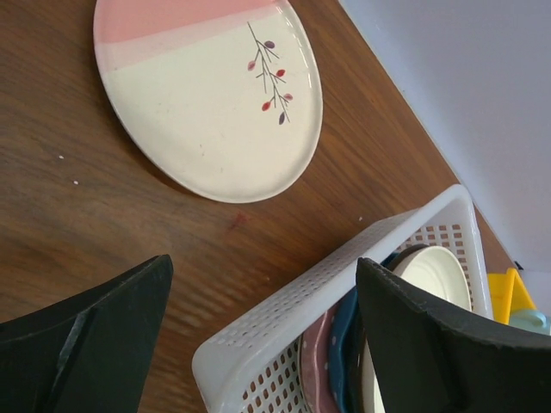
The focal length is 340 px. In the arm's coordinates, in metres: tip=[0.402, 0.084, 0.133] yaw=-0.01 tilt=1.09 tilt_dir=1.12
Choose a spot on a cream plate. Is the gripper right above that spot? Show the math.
Cream plate: at (211, 81)
Going straight down, the gripper lands at: (158, 254)
Offset right in the picture ≈ 0.032 m
Offset up in the picture ≈ 0.134 m
Picture right, in the arm's axes = (cos(yaw), sin(yaw)) = (cos(-0.01), sin(-0.01)) = (1.000, -0.010)
Picture up, in the arm's axes = (-sin(yaw), cos(yaw)) = (0.010, 1.000)
Move = offset right · picture right + offset up · picture up = 0.032 · (1.000, -0.010) + 0.134 · (0.010, 1.000) = (0.033, 0.134) m
New position = tip + move = (0.402, 0.084) + (0.033, 0.134) = (0.435, 0.218) m
Length of the move = √(0.033² + 0.134²) = 0.138 m
Lined up (within 0.02 m)? 0.138 ≥ 0.02, so no
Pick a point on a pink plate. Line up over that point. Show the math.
Pink plate: at (314, 361)
Going straight down, the gripper lands at: (158, 254)
Offset right in the picture ≈ 0.117 m
Offset up in the picture ≈ -0.090 m
Picture right, in the arm's axes = (cos(yaw), sin(yaw)) = (cos(-0.01), sin(-0.01)) = (1.000, -0.010)
Picture up, in the arm's axes = (-sin(yaw), cos(yaw)) = (0.010, 1.000)
Move = offset right · picture right + offset up · picture up = 0.117 · (1.000, -0.010) + (-0.090) · (0.010, 1.000) = (0.116, -0.091) m
New position = tip + move = (0.402, 0.084) + (0.116, -0.091) = (0.518, -0.007) m
Length of the move = √(0.116² + (-0.091)²) = 0.147 m
Lined up to begin with (within 0.02 m)? 0.147 ≥ 0.02, so no
